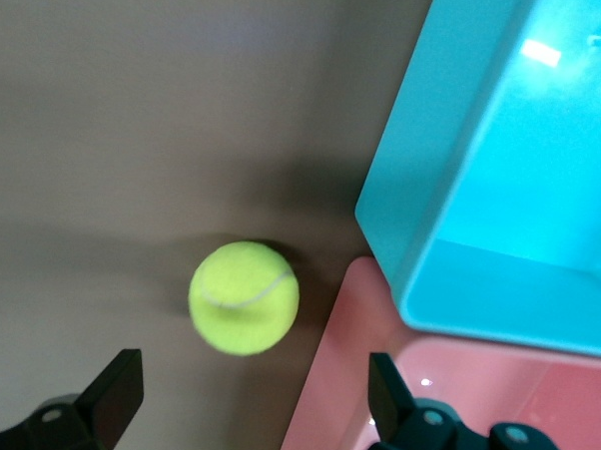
In this picture, the ball is left of the gripper or right? left
What is the remaining forward travel for the fingers to reach the ball (cm)? 5.1 centimetres
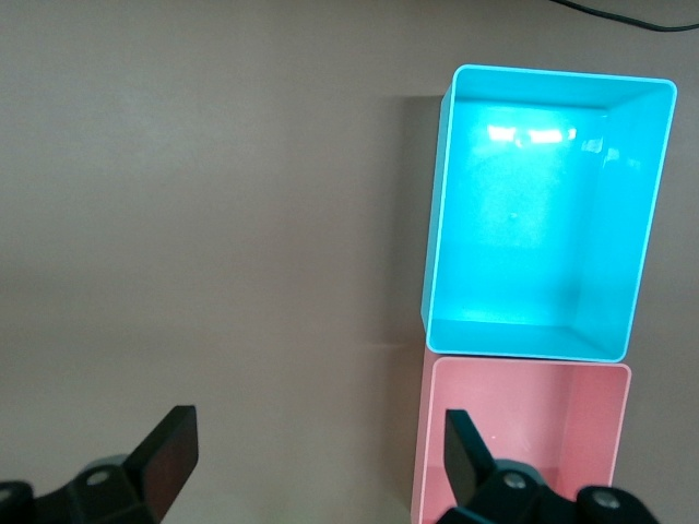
In this picture, the blue bin at (436, 219) is left of the gripper or right? right
What is the remaining forward travel for the fingers to reach the blue bin at (436, 219) (cm)? 34.1 centimetres
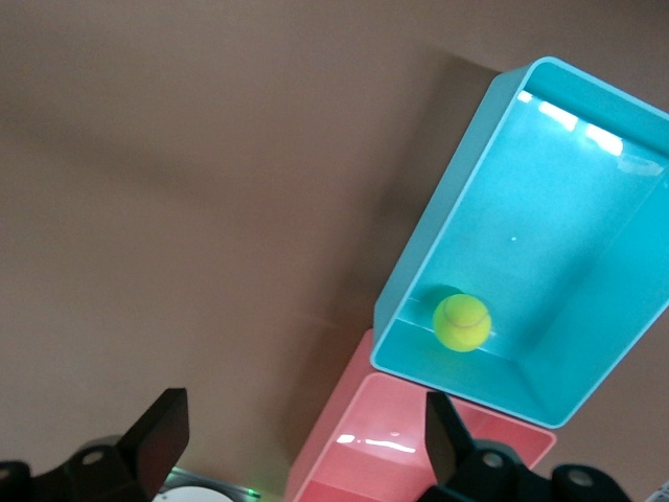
In this picture, the blue bin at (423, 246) is left of the gripper or right? right
What is the remaining forward travel for the fingers to reach the blue bin (cm)? 23.1 centimetres
